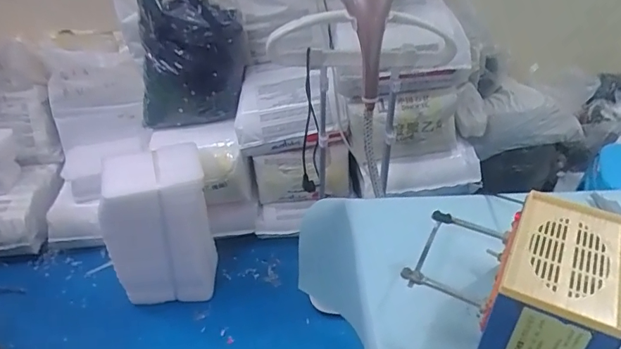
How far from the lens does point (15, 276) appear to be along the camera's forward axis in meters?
1.658

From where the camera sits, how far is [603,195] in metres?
0.760

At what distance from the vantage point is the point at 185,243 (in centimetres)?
137.7

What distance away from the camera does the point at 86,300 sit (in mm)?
1559

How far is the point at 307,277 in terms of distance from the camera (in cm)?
100.5

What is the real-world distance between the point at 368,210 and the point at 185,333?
0.949m

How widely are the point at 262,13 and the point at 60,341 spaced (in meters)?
1.242

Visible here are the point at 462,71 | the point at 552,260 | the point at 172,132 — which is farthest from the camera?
the point at 172,132

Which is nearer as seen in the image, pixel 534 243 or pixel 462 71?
pixel 534 243

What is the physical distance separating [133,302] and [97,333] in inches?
5.27

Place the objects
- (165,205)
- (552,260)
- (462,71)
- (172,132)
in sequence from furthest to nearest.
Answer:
(172,132) → (462,71) → (165,205) → (552,260)

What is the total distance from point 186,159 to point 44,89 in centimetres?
81.0

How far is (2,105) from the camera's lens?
1.821m

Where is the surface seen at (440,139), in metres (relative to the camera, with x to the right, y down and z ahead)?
(0.416, -0.112, 1.514)

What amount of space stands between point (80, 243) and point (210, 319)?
1.960 feet

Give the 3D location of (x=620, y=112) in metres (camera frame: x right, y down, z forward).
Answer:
(1.203, -0.239, 1.835)

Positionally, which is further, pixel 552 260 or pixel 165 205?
pixel 165 205

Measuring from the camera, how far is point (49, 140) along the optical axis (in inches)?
73.22

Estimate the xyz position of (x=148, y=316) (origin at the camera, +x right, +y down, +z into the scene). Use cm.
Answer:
(-51.8, 45.7, 151.6)

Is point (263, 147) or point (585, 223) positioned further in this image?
point (263, 147)

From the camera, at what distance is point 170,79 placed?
1.525 metres

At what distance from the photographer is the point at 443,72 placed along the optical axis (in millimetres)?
1407

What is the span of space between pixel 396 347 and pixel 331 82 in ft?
3.072
